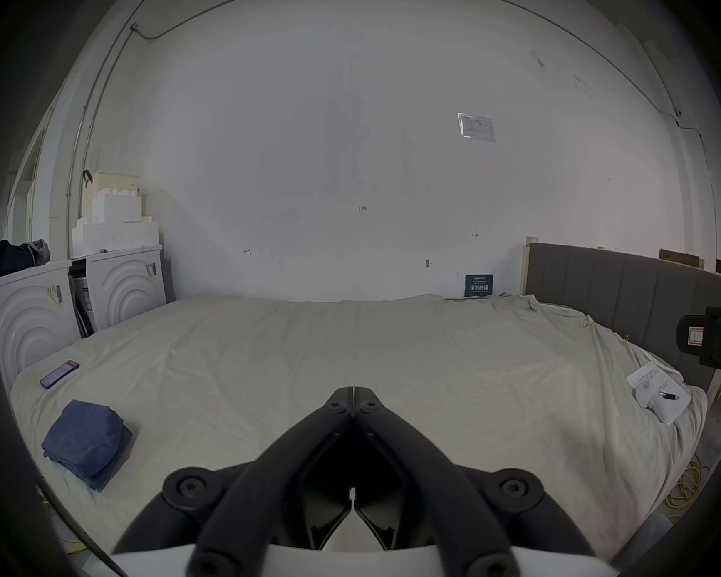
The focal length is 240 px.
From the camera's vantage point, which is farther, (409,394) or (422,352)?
(422,352)

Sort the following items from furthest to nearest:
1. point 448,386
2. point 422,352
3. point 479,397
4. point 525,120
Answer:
point 525,120, point 422,352, point 448,386, point 479,397

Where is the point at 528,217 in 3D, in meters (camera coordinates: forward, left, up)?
(1.131, -0.995, 0.415)

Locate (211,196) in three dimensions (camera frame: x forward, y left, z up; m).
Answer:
(1.137, 0.873, 0.546)

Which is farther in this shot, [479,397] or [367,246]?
[367,246]

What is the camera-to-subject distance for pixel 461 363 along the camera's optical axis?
0.539 meters

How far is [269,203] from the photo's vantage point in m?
1.149

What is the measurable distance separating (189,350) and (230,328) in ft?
0.623

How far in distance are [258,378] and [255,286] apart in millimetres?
876

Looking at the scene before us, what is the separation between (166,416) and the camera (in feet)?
0.997

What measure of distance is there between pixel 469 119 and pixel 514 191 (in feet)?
1.598

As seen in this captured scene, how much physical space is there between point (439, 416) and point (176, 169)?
182.7cm

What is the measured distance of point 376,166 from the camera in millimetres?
1103

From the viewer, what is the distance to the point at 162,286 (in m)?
1.115

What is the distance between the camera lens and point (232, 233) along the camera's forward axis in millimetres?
1185

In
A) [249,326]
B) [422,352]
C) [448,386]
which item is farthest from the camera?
[249,326]

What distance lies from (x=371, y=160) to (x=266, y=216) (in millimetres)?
629

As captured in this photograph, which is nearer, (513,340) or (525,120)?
(513,340)

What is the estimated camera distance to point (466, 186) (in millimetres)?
1113

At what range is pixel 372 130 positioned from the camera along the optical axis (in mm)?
1058

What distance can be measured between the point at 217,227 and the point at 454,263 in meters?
1.354

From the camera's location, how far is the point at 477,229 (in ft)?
3.801

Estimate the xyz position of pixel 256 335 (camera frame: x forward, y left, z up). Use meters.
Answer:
(0.708, 0.335, -0.152)
